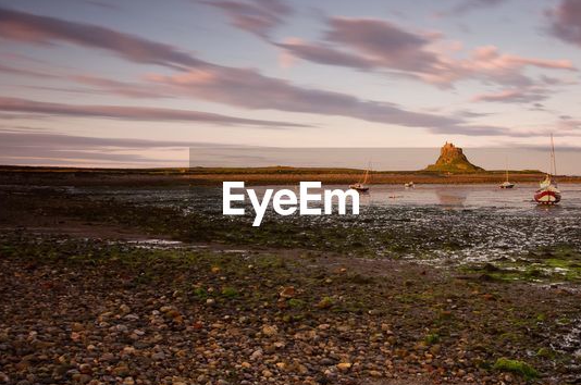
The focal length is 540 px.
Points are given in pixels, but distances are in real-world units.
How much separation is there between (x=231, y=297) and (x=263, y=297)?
980 mm

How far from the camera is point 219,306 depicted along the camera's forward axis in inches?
628

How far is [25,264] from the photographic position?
21.6m

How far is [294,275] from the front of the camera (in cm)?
2134

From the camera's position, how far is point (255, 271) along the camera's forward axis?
22.0 meters

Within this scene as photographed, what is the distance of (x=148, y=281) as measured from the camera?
63.8 ft

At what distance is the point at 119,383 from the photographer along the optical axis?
9.98 meters

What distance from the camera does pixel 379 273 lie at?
22.2 meters

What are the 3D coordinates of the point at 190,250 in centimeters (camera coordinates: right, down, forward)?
(-453, 299, 2794)

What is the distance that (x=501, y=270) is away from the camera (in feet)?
74.3

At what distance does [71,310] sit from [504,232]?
32.1 m

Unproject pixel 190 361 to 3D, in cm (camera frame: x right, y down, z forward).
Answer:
(-183, 341, 1125)

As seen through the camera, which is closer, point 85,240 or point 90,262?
point 90,262

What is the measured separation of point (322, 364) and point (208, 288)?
7.77 m

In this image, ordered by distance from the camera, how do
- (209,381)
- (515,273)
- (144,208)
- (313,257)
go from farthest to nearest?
(144,208)
(313,257)
(515,273)
(209,381)

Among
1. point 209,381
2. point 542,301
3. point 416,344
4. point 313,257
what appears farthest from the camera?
point 313,257

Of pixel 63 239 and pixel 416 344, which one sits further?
pixel 63 239

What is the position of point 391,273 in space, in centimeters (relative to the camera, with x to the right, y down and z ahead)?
(439, 351, 2218)

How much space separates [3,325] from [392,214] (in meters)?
44.6

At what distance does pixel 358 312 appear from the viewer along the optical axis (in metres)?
15.6

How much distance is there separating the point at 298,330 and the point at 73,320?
5225mm

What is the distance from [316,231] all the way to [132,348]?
27.5 m

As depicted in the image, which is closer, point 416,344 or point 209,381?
point 209,381
